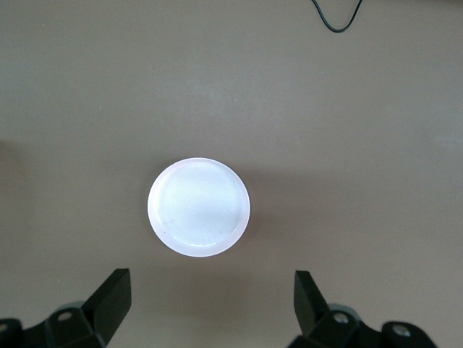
The width across the plate works out to 7 inches.
